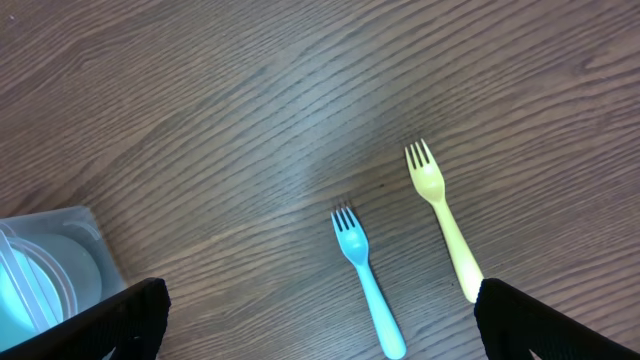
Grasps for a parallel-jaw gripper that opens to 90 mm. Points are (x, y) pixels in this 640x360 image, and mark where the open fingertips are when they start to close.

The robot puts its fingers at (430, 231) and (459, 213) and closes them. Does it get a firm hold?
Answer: Yes

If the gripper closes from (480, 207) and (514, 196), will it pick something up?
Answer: No

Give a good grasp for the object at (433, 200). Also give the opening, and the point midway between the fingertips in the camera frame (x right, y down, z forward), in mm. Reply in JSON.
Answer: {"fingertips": [[427, 231], [464, 215]], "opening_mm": 36, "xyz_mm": [116, 40, 291]}

